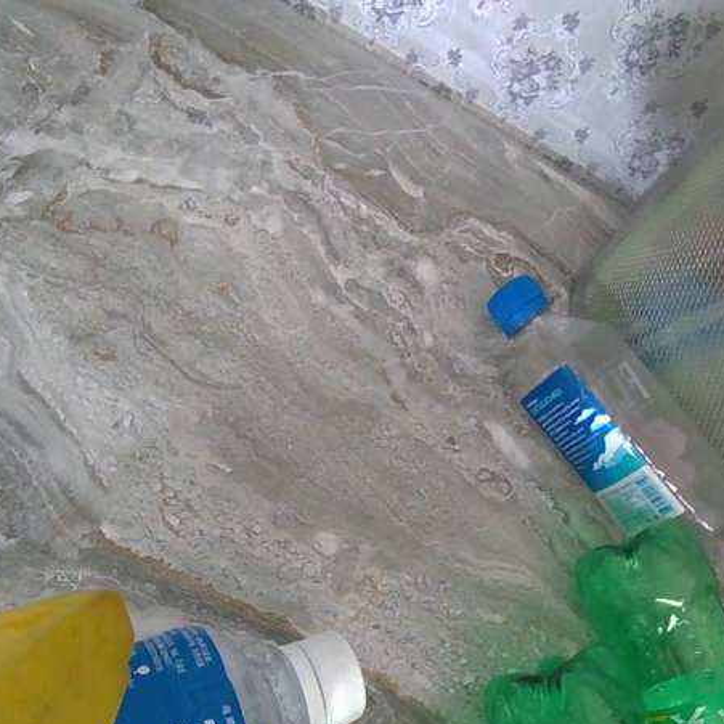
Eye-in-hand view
1. Would a depth camera at this viewpoint give the green bottle at [665, 675] a lesser depth reading than the white-capped bottle at [235, 707]?
no
2. Between the white-capped bottle at [235, 707] and the blue-capped bottle at [618, 427], which has the smaller pixel column number, counting from the image's left edge: the blue-capped bottle at [618, 427] or the white-capped bottle at [235, 707]?
the white-capped bottle
3. If rows were numbered upward starting from the bottom edge, which of the green bottle at [665, 675] or the blue-capped bottle at [618, 427] would be in a higher-numbered row?
the blue-capped bottle
4. If a person looks straight into the lens, is the green bottle at [665, 675] on their right side relative to the white-capped bottle at [235, 707]?
no
5. Swinging the camera to the left, is the green bottle at [665, 675] lost from view later or earlier than the middle of the current shot?
earlier
6. Pulled directly away from the camera, would the green bottle at [665, 675] lead the way ahead of the white-capped bottle at [235, 707]?
yes
